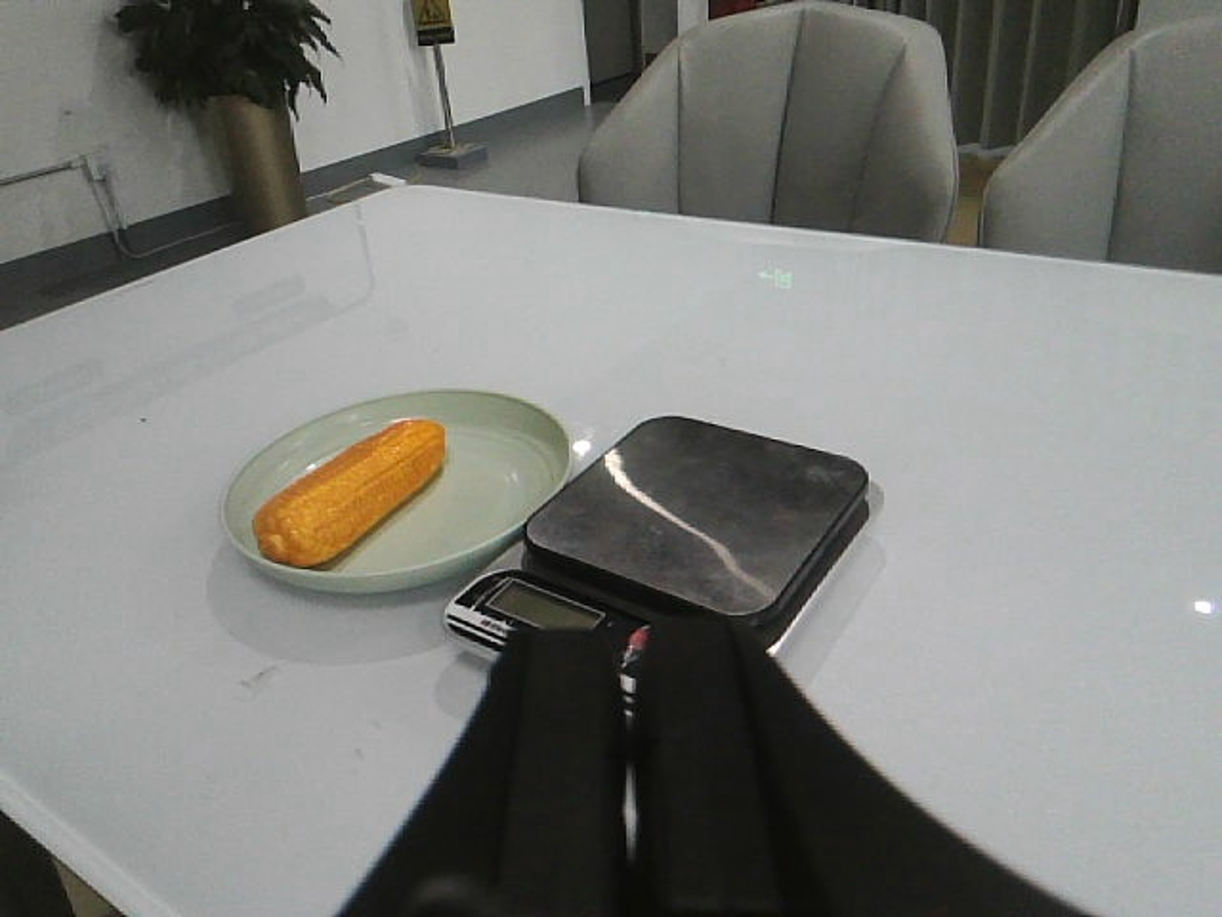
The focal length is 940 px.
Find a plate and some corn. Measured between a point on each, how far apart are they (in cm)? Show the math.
Plate: at (506, 447), depth ≈ 58.8 cm
Corn: at (329, 507), depth ≈ 49.2 cm
Gap in the image plane ≈ 8.8 cm
Depth gap = 58.8 − 49.2 = 9.6 cm
Straight-line distance = √(gap in the image plane² + depth gap²) = √(8.8² + 9.6²) = 13.0 cm
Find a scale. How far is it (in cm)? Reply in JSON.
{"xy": [697, 516], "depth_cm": 45.8}
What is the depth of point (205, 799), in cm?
38.5
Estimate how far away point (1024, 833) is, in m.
0.341
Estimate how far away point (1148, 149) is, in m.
0.990
